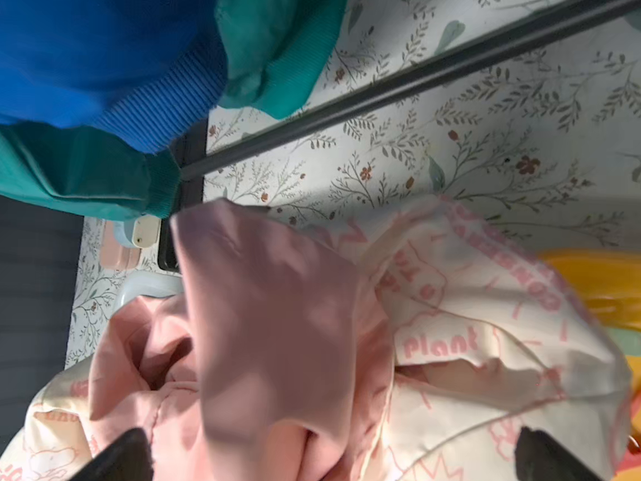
<question>Can you tell how much farther the camera is from the spot at (12, 323) than from the spot at (358, 112), in cm? A rough figure will do.</question>
<answer>About 35 cm further away.</answer>
<question>Judge whether the spot at (206, 76) lies more than 6.8 cm away from the camera.</question>
<answer>Yes.</answer>
<question>The spot at (22, 443) and the spot at (607, 316): which one is nearer to the camera?</question>
<answer>Should be the spot at (607, 316).</answer>
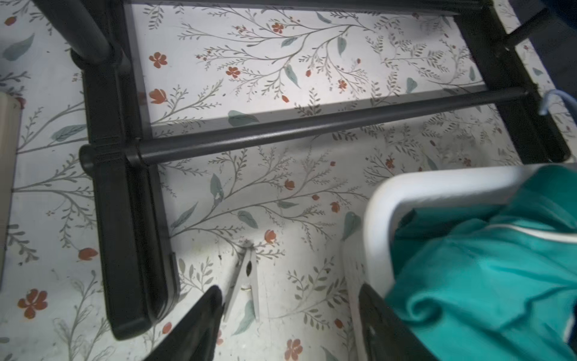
<question>Can you tell how much farther the camera is from the spot at (265, 273) than from the spot at (508, 325), in cm? A rough figure will do.</question>
<answer>About 9 cm further away.</answer>
<question>Judge whether the spot at (373, 259) lies more than 20 cm away from the camera.</question>
<answer>No.</answer>
<question>The spot at (299, 151) and the spot at (496, 147): which one is nearer to the camera?</question>
<answer>Should be the spot at (299, 151).</answer>
